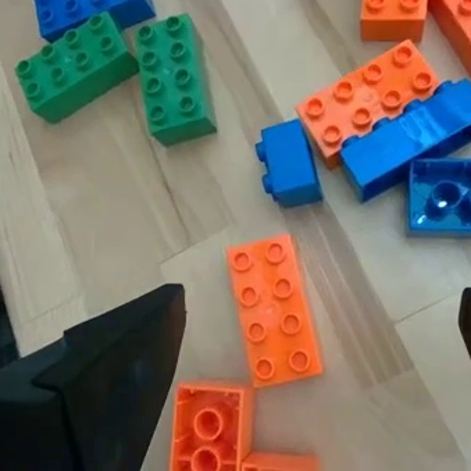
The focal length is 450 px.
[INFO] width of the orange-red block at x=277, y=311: 31 mm
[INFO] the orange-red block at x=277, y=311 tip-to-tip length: 63 mm
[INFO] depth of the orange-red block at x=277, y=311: 201 mm
